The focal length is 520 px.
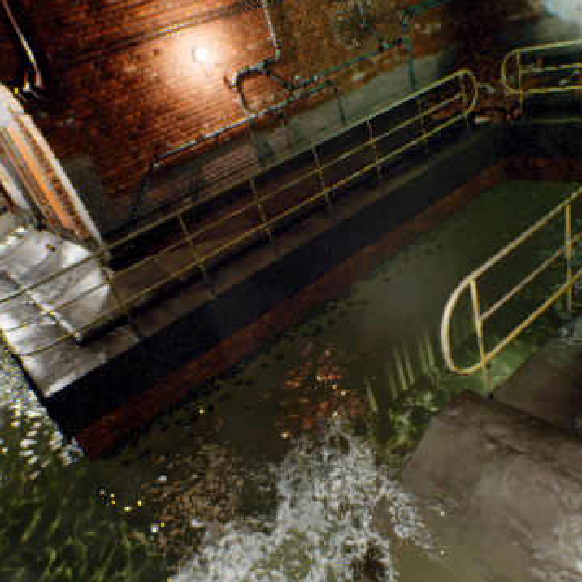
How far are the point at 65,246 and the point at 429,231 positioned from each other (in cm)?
762

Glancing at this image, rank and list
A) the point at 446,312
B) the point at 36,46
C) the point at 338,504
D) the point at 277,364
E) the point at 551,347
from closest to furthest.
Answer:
the point at 446,312
the point at 551,347
the point at 36,46
the point at 277,364
the point at 338,504

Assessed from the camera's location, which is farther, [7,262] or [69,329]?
[7,262]

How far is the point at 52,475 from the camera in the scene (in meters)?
13.3

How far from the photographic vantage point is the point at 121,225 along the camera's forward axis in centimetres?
909

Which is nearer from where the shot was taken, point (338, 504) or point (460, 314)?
point (338, 504)

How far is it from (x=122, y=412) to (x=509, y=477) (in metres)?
5.71

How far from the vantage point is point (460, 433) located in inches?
146

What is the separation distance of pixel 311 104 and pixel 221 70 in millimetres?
2043

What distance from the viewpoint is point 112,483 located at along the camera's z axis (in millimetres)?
7578

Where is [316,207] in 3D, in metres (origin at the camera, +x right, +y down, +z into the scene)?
(0.49, -1.48, 9.77)

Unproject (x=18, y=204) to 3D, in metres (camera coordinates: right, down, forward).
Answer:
(-7.66, -2.35, 15.67)

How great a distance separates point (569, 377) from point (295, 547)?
663 centimetres

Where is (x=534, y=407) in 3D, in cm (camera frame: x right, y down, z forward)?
(199, 96, 405)

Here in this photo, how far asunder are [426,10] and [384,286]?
260 inches

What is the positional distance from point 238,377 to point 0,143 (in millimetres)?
8368

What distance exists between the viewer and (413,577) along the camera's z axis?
3176 millimetres

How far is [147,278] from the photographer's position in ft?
29.3

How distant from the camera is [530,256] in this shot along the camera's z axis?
39.4 ft

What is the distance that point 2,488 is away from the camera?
14038 mm

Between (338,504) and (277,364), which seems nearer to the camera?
(277,364)

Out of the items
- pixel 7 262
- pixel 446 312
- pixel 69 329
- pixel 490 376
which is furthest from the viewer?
pixel 7 262

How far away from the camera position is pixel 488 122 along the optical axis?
11506 mm
